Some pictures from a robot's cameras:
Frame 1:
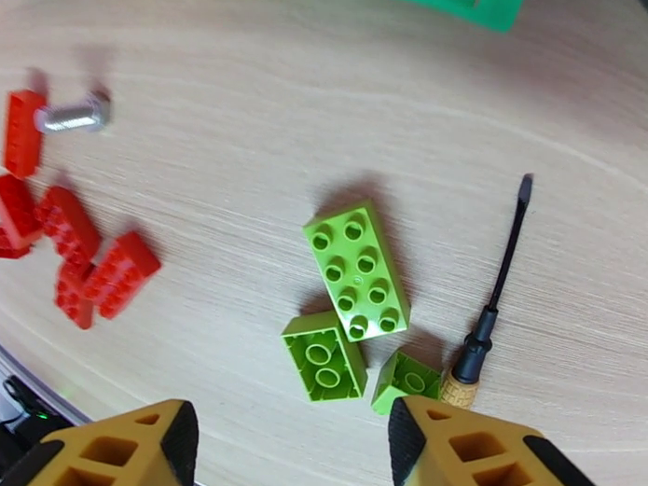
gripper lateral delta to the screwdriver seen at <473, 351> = right 0.091 m
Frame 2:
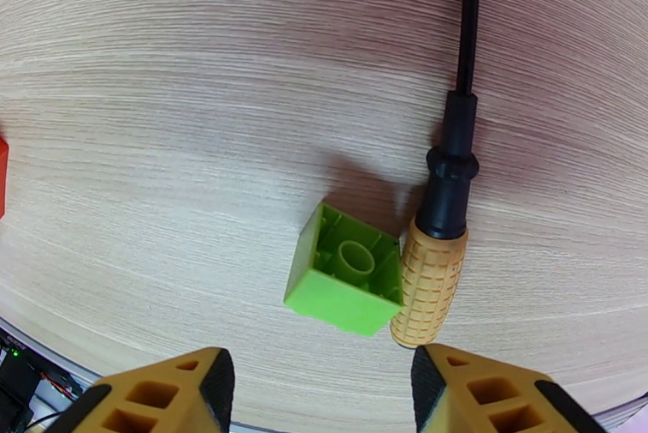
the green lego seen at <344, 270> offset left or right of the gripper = right 0.005 m
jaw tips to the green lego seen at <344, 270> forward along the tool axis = 0.020 m
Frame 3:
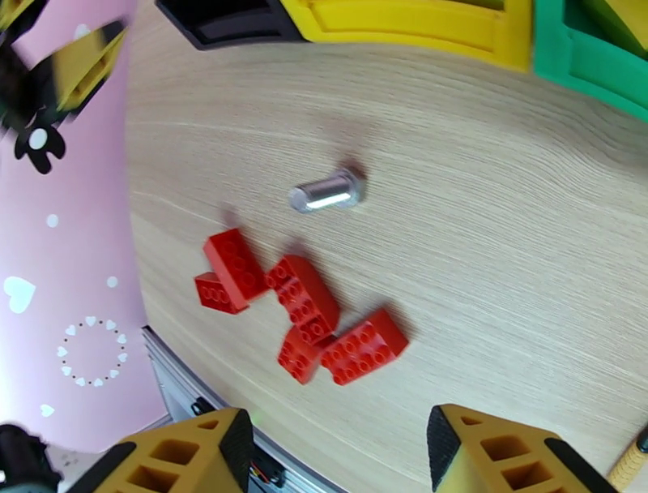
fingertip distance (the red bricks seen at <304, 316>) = 0.158 m
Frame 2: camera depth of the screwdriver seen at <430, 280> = 0.106 m
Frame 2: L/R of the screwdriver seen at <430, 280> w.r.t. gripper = right
